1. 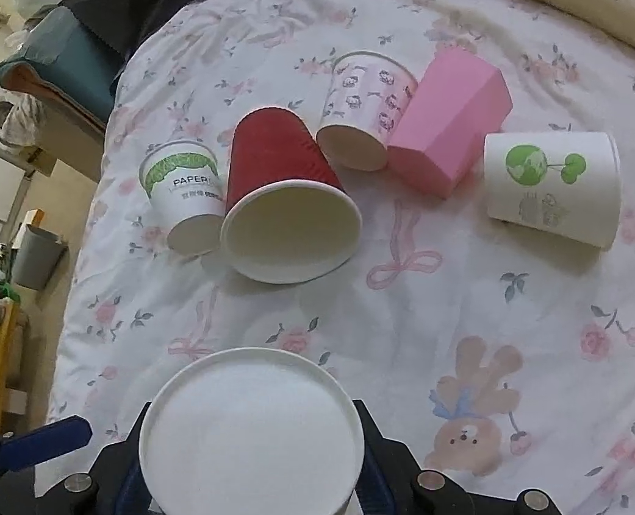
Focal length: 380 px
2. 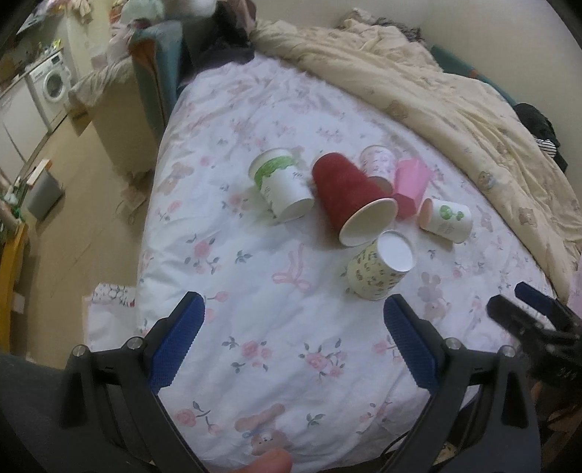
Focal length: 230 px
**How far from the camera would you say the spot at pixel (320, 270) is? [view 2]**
11.0 inches

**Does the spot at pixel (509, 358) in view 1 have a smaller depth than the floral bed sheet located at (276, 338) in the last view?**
yes

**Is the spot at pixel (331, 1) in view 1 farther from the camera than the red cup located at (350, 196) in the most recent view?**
yes

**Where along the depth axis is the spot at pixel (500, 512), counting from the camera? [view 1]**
2.5 inches

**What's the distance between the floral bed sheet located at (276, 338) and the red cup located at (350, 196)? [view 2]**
7.1 inches

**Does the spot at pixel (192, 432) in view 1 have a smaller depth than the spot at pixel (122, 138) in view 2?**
yes

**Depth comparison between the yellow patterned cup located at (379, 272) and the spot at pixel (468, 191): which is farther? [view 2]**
the spot at pixel (468, 191)

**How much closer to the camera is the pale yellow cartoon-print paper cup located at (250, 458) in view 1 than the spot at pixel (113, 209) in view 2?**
29.2 inches

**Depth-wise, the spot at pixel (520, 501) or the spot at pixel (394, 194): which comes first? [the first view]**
the spot at pixel (520, 501)

